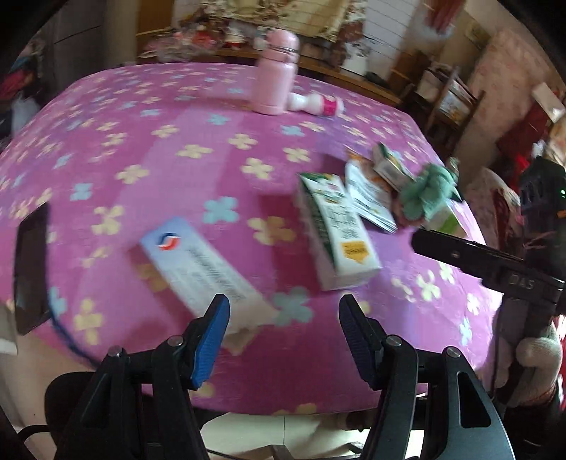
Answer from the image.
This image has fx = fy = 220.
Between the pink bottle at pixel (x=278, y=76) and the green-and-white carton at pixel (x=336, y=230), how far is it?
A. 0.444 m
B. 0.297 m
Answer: B
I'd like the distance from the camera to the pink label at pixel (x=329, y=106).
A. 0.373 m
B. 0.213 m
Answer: A
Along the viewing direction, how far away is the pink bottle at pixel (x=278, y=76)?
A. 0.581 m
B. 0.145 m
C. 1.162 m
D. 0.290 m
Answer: D
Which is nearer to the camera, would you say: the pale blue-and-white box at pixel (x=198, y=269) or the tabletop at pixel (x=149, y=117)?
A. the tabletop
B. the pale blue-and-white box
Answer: B
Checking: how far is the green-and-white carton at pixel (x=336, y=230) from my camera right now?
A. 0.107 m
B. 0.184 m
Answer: B
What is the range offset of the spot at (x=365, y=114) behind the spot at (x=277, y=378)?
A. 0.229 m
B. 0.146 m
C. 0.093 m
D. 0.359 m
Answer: D
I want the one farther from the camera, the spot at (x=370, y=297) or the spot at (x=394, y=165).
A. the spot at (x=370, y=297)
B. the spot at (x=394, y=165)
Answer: B
